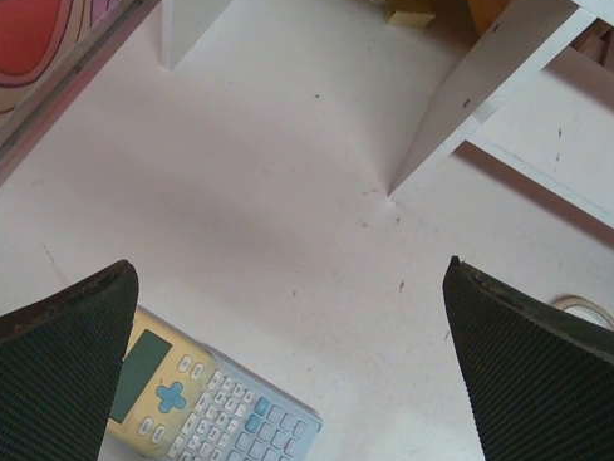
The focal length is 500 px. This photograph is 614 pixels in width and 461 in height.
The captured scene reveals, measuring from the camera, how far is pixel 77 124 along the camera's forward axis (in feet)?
1.336

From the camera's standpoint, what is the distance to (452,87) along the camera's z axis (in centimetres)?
45.8

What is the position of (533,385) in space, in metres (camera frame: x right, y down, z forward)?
(0.043, 0.030, 0.096)

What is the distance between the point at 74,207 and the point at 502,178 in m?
0.409

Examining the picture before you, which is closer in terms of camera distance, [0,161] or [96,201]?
[96,201]

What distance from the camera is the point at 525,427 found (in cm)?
10.0

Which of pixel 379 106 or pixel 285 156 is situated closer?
pixel 285 156

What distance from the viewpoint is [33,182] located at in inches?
14.96

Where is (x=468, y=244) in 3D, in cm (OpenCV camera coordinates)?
(15.3, 1.3, 47.1)

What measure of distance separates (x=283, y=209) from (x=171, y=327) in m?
0.137

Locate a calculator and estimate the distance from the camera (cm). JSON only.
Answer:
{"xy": [209, 407], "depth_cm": 34.1}

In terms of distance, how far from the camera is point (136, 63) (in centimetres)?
44.4

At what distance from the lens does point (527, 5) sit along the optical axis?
354 millimetres

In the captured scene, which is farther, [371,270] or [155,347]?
[371,270]

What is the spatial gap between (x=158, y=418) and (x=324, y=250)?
0.607ft

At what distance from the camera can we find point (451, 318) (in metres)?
0.145

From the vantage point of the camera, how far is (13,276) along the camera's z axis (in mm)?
351

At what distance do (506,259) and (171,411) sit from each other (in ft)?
1.085
